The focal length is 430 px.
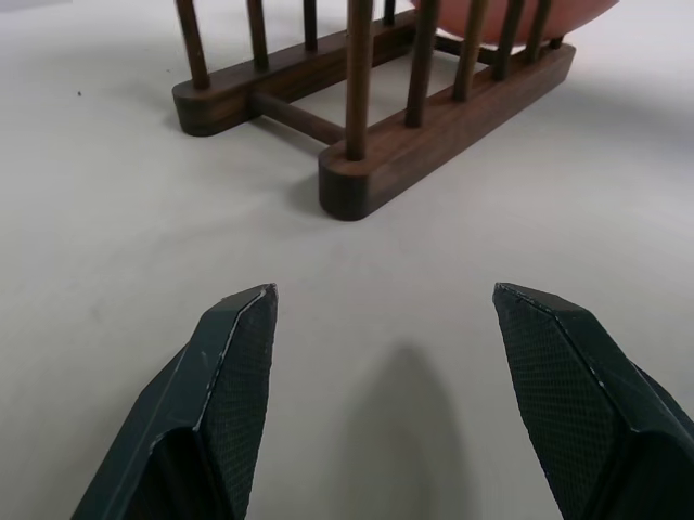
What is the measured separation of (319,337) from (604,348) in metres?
0.072

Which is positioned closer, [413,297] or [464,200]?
[413,297]

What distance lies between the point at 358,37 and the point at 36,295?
0.414ft

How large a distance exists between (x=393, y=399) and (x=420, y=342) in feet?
0.064

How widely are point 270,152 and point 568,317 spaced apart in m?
0.155

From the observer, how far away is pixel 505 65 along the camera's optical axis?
213mm

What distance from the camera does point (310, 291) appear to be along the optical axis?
0.134 m

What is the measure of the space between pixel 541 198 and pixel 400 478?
12.9 centimetres

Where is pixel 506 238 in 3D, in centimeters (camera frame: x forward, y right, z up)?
(15.6, 5.8, 0.8)

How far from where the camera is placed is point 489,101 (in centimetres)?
20.3

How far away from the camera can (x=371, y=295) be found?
0.439 ft

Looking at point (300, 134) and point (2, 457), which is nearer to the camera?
point (2, 457)

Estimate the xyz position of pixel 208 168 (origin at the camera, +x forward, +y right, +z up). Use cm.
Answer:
(18.5, -6.0, 4.1)

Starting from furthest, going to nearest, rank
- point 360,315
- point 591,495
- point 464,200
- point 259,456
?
point 464,200 → point 360,315 → point 259,456 → point 591,495

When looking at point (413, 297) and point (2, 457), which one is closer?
point (2, 457)

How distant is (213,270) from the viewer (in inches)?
5.49

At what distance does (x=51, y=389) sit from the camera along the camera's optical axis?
0.350 feet

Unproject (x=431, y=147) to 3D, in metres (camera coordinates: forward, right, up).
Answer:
(0.177, 0.034, 0.047)

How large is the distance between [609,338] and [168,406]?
2.78 inches

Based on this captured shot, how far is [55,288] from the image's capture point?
0.132m

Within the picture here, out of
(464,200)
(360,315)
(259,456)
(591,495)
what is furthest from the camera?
(464,200)

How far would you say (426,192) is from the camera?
17.7cm

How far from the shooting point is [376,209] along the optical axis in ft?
0.549
